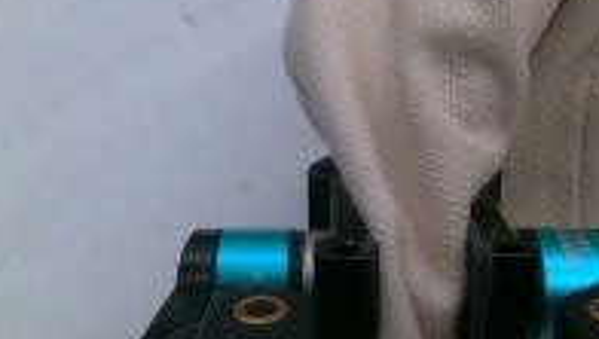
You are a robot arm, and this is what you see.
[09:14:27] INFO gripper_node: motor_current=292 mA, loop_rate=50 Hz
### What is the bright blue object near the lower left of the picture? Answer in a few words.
A shiny cylindrical gripper part

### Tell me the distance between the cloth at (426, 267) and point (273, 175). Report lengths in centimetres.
9.5 cm

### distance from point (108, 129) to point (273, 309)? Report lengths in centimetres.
13.4 cm

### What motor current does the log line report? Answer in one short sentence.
The log line reports a motor current of 292 mA.

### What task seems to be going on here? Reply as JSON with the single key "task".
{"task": "gripping and handling a piece of beige fabric"}

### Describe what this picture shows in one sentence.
A black gripper with bright blue cylindrical parts pinches a fold of beige woven fabric above a pale, plain surface.

